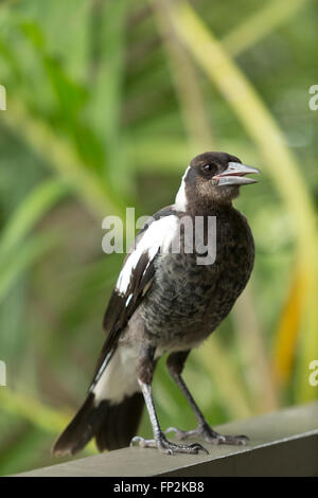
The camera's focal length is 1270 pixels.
**Question:** depth of the bird seen at column 169, row 310
[cm] Just the number.
**Answer:** 111.9

